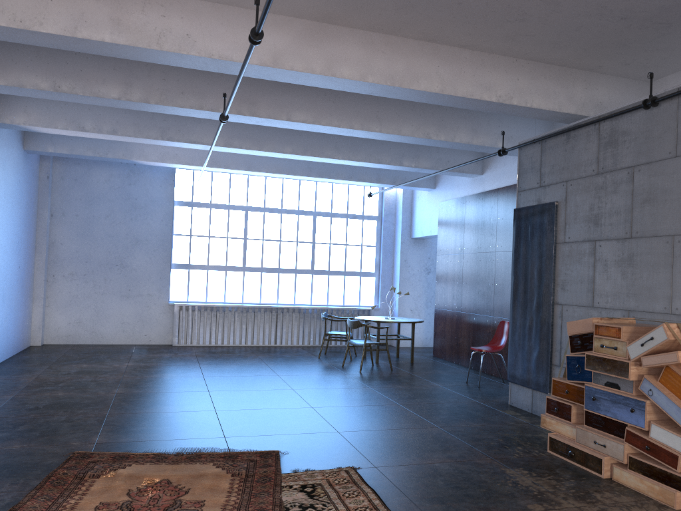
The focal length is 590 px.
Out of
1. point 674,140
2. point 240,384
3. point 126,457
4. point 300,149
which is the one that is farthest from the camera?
point 300,149

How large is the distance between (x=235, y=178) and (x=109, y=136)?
4.22 meters

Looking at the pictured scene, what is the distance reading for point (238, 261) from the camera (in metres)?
12.8

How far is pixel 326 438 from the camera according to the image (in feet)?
18.3

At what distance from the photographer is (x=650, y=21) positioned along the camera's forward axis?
5.34 metres

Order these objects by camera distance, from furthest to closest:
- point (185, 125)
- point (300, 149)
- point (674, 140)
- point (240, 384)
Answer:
1. point (300, 149)
2. point (185, 125)
3. point (240, 384)
4. point (674, 140)

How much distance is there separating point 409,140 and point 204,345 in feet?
21.5

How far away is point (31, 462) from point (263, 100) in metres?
4.68

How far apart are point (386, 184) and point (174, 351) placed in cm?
528

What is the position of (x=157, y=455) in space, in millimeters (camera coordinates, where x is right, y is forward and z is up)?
(-1700, 4825, -1532)

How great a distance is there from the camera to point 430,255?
13.7 metres

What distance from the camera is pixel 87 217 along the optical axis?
38.4 feet

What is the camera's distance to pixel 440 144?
27.3 feet

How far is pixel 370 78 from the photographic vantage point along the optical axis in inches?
228

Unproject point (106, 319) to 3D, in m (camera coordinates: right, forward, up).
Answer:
(-5.20, 11.81, -1.02)

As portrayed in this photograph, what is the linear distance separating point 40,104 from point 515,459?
25.4 feet

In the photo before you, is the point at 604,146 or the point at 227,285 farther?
the point at 227,285

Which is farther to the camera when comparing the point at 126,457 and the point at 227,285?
the point at 227,285

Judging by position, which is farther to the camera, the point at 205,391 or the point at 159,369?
the point at 159,369

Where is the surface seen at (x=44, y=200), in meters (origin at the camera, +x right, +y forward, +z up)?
(-6.13, 11.24, 1.29)

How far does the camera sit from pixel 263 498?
395cm

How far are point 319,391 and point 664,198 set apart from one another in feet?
15.6

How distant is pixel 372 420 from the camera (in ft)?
21.0
